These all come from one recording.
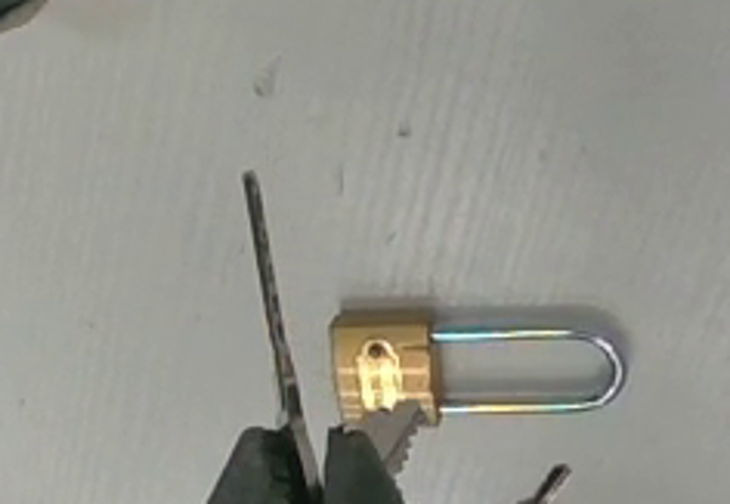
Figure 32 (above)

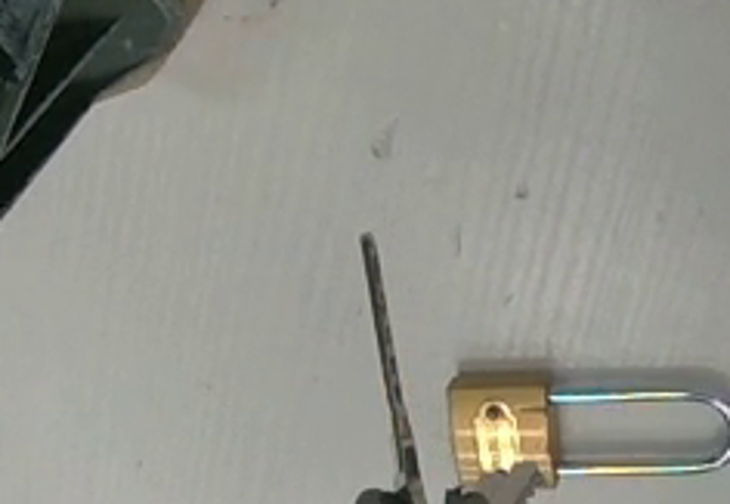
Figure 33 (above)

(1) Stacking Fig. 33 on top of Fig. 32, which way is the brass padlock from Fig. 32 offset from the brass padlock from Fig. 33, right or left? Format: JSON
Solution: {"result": "left"}
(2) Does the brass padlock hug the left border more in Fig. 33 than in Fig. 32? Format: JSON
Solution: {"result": "no"}
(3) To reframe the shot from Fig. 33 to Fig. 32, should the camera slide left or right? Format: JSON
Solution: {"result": "right"}
